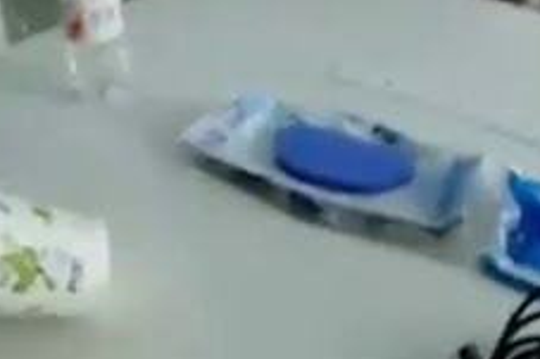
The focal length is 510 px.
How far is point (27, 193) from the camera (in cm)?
35.8
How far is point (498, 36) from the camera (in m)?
0.630
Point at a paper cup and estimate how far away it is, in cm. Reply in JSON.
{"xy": [15, 257], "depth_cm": 21.1}
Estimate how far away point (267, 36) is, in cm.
60.3
